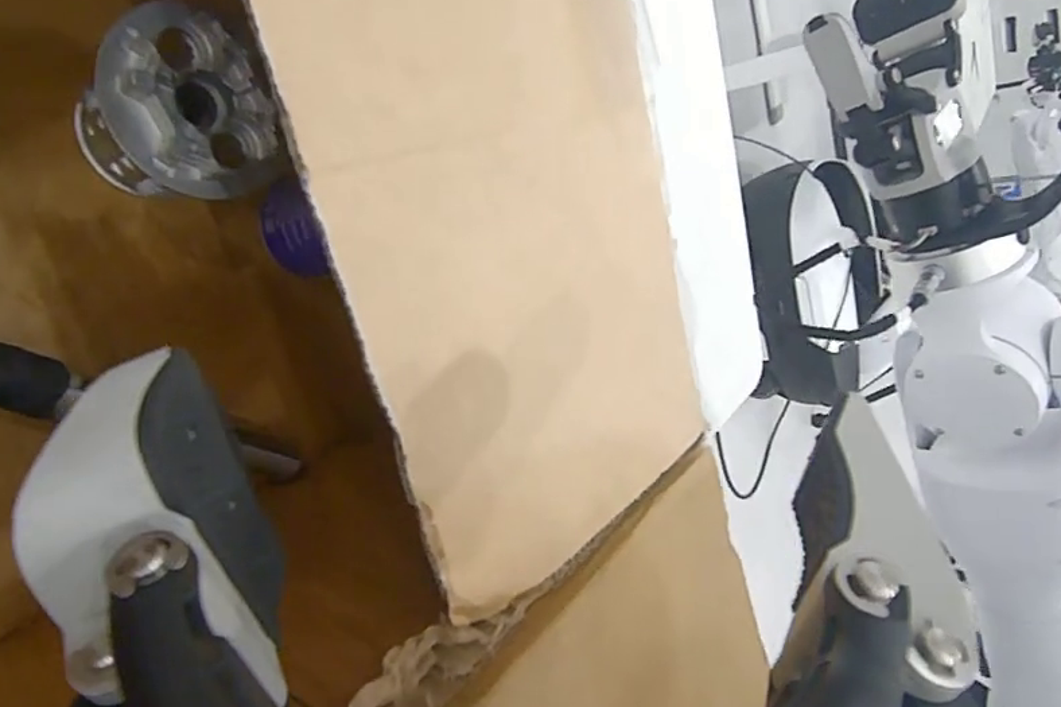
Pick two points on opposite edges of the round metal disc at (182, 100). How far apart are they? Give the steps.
Real span ≈ 5.6 cm
Edge pixels: (176, 194), (189, 6)
Span in pixels = √((189 - 176)² + (194 - 6)²) = 188 px
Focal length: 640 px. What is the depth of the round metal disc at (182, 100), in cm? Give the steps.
Distance from the camera = focal length · real span / span in pixels = 640 · 5.6 / 188 = 19.1 cm
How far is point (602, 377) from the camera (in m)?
0.196
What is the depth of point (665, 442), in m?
0.223
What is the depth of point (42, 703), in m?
0.164
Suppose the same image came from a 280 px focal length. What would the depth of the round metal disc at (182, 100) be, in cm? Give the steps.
Distance from the camera = focal length · real span / span in pixels = 280 · 5.6 / 188 = 8.3 cm
